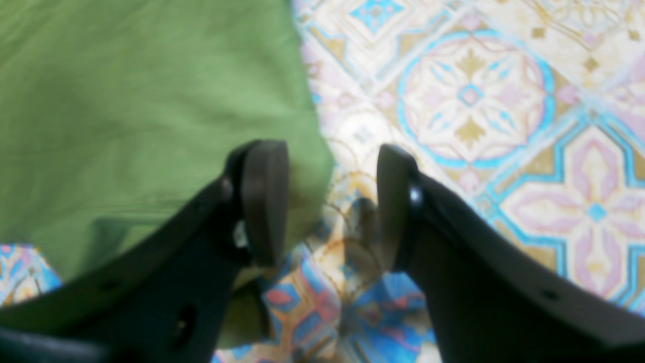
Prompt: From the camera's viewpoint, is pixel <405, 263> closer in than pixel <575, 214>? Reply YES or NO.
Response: YES

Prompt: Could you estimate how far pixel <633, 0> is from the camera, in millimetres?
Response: Maybe 166 millimetres.

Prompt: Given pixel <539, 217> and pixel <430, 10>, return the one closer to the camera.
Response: It looks like pixel <539, 217> is nearer.

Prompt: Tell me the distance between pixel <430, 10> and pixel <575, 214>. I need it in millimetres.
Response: About 150 millimetres.

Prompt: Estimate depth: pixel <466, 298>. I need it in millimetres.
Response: Around 68 millimetres.

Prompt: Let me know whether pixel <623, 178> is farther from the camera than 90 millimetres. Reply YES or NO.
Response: YES

